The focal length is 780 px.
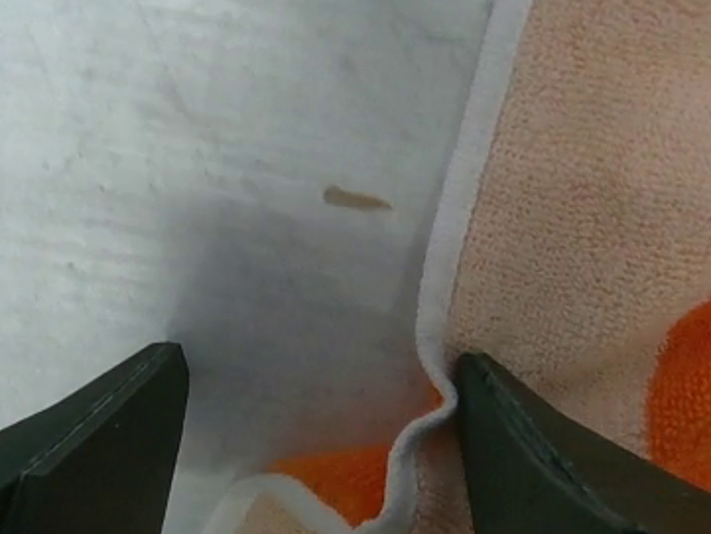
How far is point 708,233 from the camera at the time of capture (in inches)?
5.54

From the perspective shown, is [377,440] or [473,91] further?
[377,440]

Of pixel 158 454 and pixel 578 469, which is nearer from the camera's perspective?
pixel 578 469

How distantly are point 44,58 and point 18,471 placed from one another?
0.260 ft

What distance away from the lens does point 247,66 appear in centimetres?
13.5

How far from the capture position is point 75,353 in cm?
15.2

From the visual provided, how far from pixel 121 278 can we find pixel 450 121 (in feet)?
0.223

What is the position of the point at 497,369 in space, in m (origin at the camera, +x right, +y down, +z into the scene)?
(0.024, 0.017, 0.131)

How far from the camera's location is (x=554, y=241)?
14.2 cm

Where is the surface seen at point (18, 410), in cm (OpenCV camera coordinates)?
(-6.9, 2.9, 15.6)

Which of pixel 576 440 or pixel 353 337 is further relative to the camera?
pixel 353 337

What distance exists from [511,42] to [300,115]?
0.126ft

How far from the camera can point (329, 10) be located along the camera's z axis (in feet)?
0.432

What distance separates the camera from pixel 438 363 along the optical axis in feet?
0.490

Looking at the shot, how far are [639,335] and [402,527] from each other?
0.196ft

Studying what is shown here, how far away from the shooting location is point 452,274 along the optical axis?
5.69 inches

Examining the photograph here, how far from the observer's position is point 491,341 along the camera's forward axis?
148 millimetres

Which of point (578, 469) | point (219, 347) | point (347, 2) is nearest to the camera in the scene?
point (578, 469)

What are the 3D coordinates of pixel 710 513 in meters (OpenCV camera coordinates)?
(0.034, 0.023, 0.073)

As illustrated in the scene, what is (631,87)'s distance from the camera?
13.5 cm

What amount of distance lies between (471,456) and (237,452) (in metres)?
0.051

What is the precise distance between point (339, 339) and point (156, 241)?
0.040 metres

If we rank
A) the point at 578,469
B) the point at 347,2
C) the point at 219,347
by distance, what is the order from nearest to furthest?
the point at 578,469 → the point at 347,2 → the point at 219,347
